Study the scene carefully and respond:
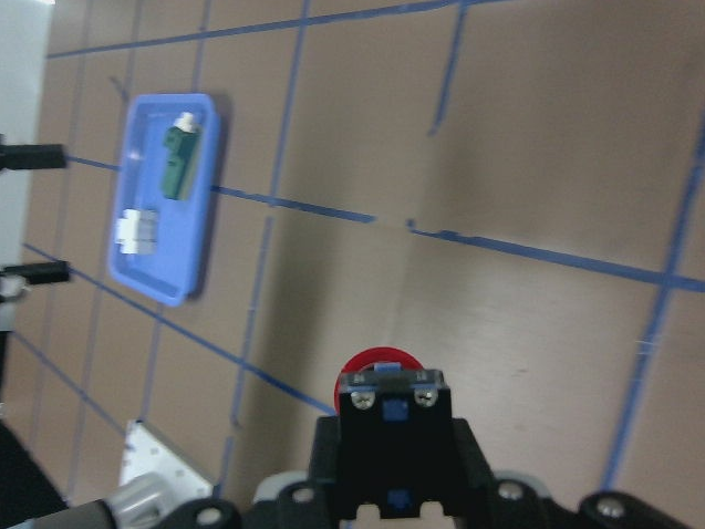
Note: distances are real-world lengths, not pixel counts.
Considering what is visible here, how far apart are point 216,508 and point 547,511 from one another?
2.79 inches

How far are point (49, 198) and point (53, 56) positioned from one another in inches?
11.72

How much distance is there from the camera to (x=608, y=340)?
1.416 feet

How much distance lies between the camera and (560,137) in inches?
18.03

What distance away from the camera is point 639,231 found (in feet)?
1.376

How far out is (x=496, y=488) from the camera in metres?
0.114

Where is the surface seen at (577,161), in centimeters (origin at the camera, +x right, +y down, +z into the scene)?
(19.6, -9.1, 44.9)

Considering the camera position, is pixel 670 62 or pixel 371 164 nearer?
pixel 670 62

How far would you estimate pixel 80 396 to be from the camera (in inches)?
37.81

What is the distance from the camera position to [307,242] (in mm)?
633

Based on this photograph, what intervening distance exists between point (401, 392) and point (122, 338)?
0.851 meters

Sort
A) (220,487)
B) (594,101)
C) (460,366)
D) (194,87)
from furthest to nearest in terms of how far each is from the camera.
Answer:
(194,87)
(220,487)
(460,366)
(594,101)

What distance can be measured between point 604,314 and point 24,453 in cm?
118.7

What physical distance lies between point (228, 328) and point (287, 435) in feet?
0.560

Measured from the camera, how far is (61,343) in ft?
3.312

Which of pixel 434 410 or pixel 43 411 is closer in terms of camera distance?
pixel 434 410

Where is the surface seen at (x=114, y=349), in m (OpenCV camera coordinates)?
(-0.410, 0.146, 0.888)

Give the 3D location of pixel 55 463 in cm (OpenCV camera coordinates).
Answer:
(-58.4, 39.1, 101.0)

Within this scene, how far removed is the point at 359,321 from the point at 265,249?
0.176 metres

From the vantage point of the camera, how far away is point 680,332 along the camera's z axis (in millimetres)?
401

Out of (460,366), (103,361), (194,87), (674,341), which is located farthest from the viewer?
(103,361)

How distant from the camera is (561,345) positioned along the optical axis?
1.487ft
